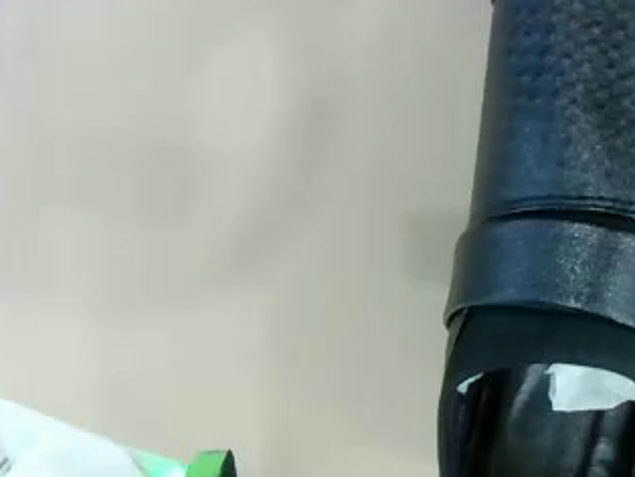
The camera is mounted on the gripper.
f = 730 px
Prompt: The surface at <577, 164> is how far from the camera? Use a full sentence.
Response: Seen from the camera, the surface at <577, 164> lies at a depth of 0.173 m.

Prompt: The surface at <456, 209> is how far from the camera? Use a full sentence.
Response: Seen from the camera, the surface at <456, 209> lies at a depth of 0.263 m.

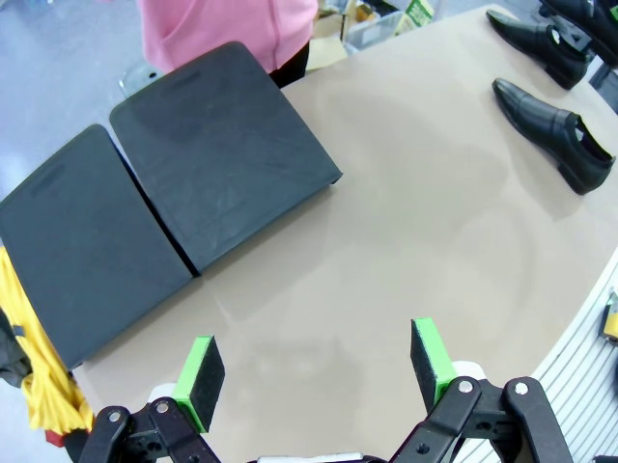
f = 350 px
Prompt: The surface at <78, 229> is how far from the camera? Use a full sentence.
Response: Seen from the camera, the surface at <78, 229> lies at a depth of 0.370 m.

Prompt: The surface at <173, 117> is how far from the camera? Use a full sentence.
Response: Seen from the camera, the surface at <173, 117> lies at a depth of 0.407 m.

